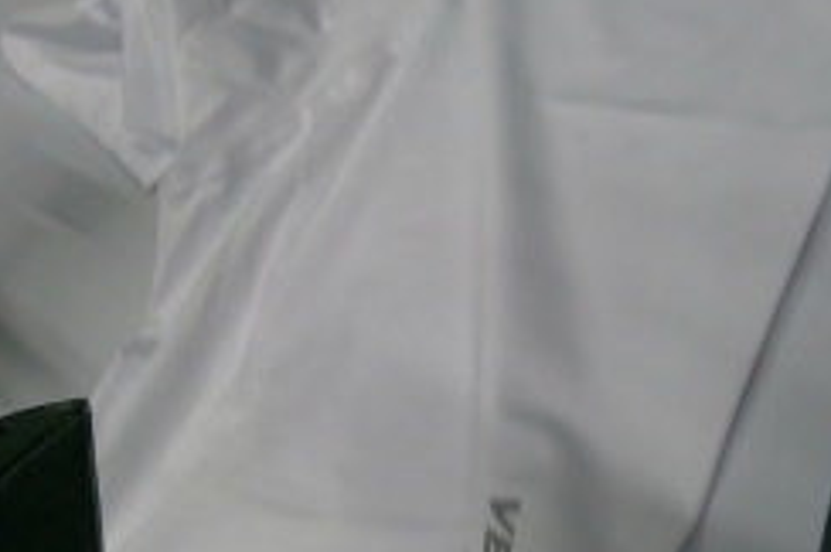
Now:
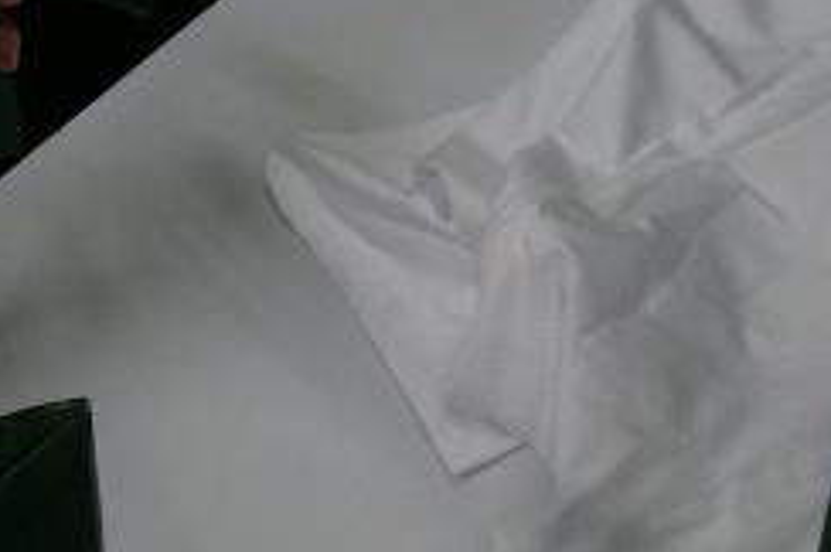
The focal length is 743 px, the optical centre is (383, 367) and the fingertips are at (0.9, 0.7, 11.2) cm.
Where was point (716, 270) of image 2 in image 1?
out of view
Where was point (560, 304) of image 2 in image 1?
[166, 19]
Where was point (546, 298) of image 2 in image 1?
[158, 15]
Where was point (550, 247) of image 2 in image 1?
out of view
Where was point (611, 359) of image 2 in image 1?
[203, 45]
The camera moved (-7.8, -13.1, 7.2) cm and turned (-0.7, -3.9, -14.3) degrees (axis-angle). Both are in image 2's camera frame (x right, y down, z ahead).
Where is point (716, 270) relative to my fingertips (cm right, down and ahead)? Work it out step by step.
In image 1: out of view, so can't triangulate
Depth ≈ 22.7 cm
Right of the camera = (x − centre x) × depth / focal length = (716 − 383) × 22.7 / 743 = 10.2 cm
Down from the camera = (y − centre y) × depth / focal length = (270 − 367) × 22.7 / 743 = -3.0 cm
Offset = (right, down, depth) − fingertips = (10.2, -3.0, 22.7) − (0.9, 0.7, 11.2) = (9.3, -3.7, 11.5) cm
Would the fingertips close on that exact spot? no
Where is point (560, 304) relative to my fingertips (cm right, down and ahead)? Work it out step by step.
In image 1: (166, 19)
Lens distortion: small
Corrected for the turn = (166, 19) rotated by (0.7, 3.9, 14.3) degrees = (311, -24)
Parallax in y = -24 − 304 = -328 px
Pixels from centre = -24 − 367 = -391 px
Depth = (focal length × move down − pixels from centre × move ahead) / parallax = (743 × (-13.1) − (-391) × 7.2) / (-328) = (-9733.3 − (-2815.2)) / (-328) = -6918.1 / (-328) = 21.1 cm
Right of the camera = (x − centre x) × depth / focal length = (560 − 383) × 21.1 / 743 = 5.0 cm
Down from the camera = (y − centre y) × depth / focal length = (304 − 367) × 21.1 / 743 = -1.8 cm
Offset = (right, down, depth) − fingertips = (5.0, -1.8, 21.1) − (0.9, 0.7, 11.2) = (4.1, -2.5, 9.9) cm
Would the fingertips close on that exact spot? no
